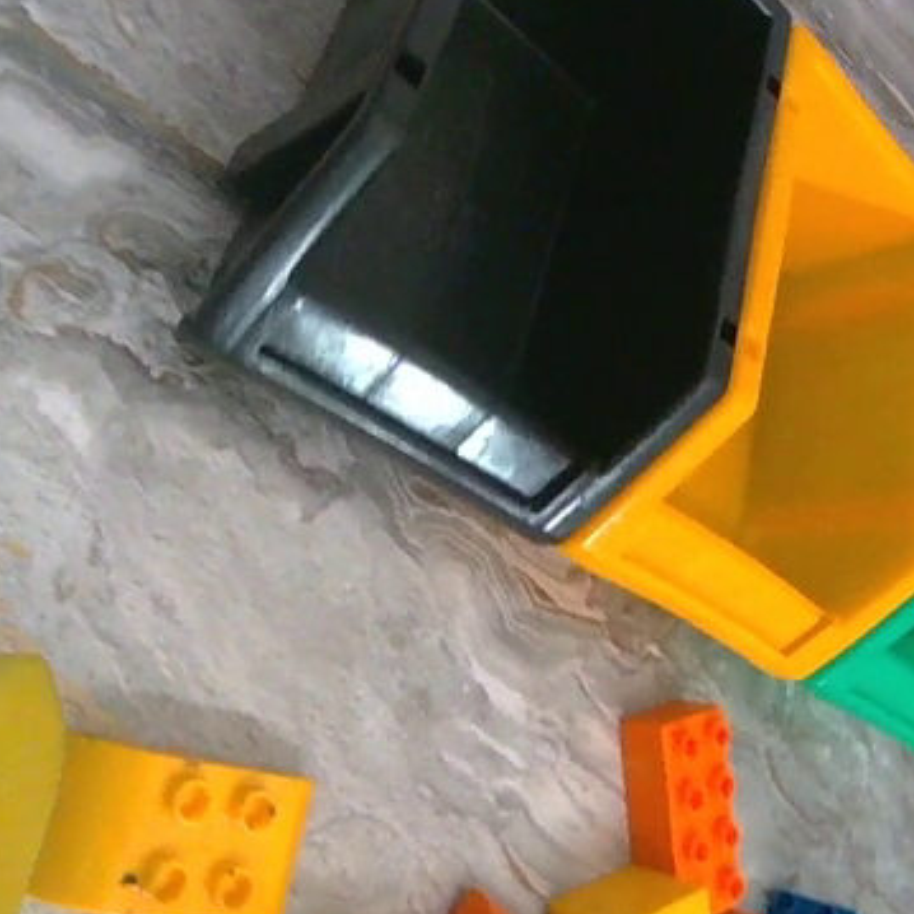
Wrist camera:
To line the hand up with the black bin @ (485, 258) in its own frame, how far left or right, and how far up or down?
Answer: left 0.9 centimeters / down 4.5 centimeters
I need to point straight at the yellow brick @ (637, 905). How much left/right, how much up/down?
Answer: right 3.8 centimeters / down 20.6 centimeters
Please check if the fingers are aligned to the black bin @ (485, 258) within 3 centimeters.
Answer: no
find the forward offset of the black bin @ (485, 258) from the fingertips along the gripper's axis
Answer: ~23.2 centimeters
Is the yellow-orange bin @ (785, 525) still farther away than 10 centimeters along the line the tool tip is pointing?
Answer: yes
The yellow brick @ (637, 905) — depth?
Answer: ~29.3 centimeters
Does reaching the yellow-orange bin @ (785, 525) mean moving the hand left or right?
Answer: right
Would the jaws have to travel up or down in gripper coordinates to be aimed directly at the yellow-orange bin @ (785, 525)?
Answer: down
